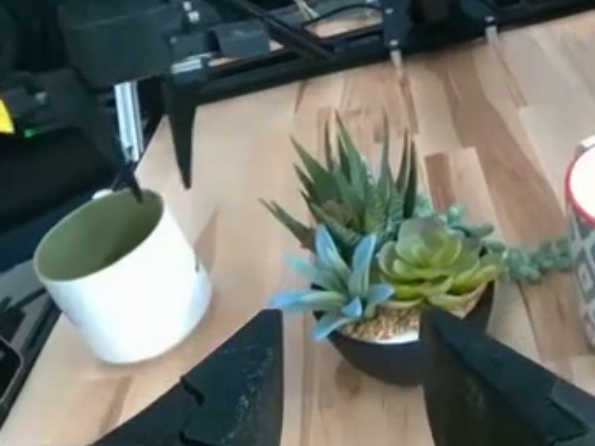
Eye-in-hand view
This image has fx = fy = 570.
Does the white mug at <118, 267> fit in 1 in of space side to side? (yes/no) no
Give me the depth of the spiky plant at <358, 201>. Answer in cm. 30.8 cm
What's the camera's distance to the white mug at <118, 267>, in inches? 13.7 in
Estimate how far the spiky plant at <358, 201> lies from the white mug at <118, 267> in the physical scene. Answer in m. 0.154 m
